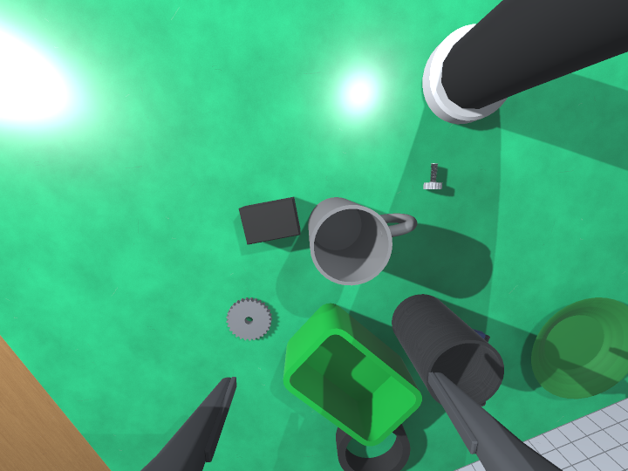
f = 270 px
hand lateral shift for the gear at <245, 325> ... Left: 9 cm
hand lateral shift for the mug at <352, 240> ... Right: 4 cm
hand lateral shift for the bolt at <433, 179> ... Right: 13 cm
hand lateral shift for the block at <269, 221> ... Left: 5 cm
